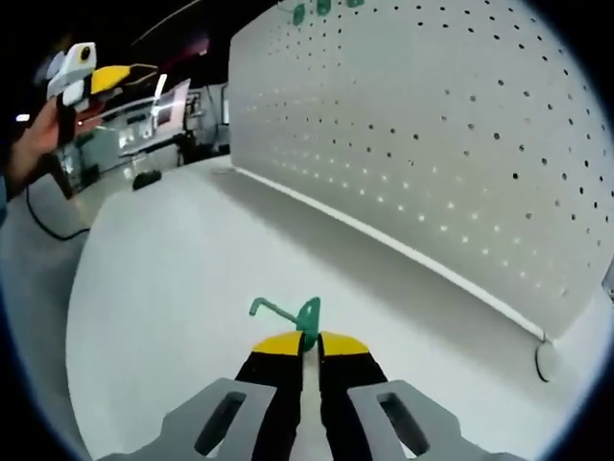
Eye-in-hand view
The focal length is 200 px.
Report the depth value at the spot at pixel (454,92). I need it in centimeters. Roughly 10.8 centimeters.
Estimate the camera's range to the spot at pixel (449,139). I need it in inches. Roughly 5.3 inches.
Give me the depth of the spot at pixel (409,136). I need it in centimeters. Roughly 16.3 centimeters.
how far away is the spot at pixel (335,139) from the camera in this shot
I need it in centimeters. Roughly 22.9 centimeters.
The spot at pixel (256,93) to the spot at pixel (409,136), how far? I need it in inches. Roughly 11.7 inches.
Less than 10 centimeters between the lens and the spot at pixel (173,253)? No.
